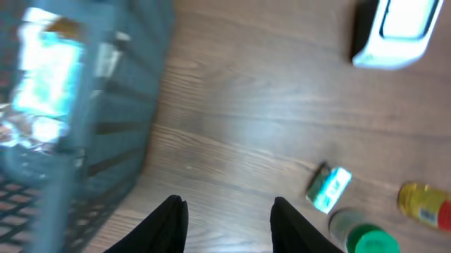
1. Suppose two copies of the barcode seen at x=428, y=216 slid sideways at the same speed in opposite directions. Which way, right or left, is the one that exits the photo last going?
left
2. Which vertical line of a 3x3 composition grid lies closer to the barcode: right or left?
right
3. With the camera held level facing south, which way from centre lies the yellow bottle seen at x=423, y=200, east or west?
west
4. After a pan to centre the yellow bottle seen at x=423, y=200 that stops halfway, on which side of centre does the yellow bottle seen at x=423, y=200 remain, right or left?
right
